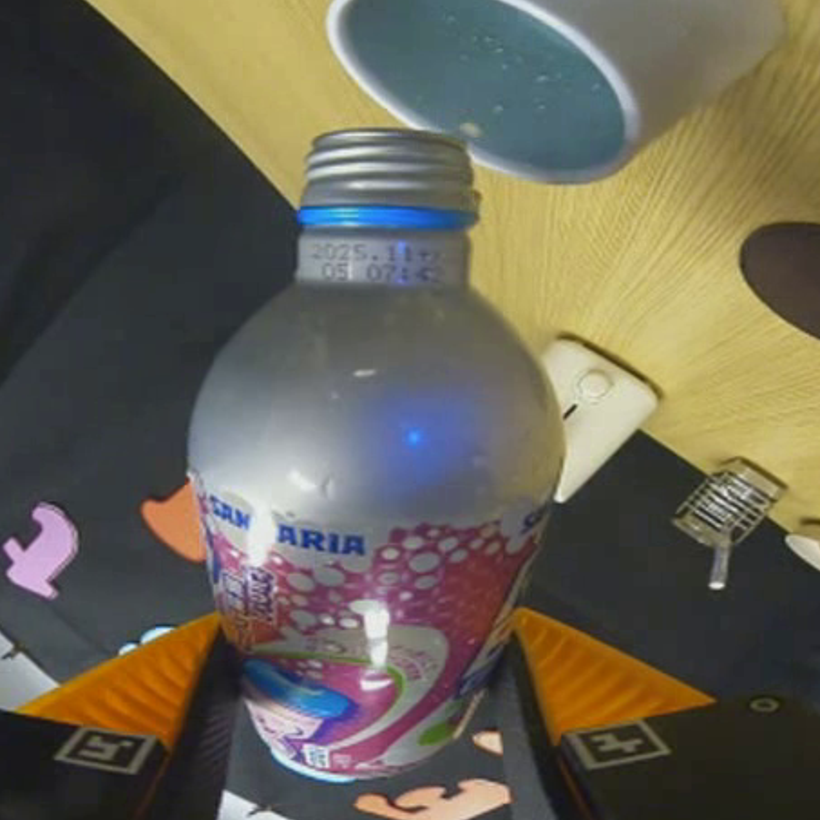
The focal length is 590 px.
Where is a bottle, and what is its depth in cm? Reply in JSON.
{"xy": [373, 444], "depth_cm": 7.8}
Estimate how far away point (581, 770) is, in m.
0.062
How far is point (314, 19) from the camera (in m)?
0.248
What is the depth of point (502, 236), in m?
0.371
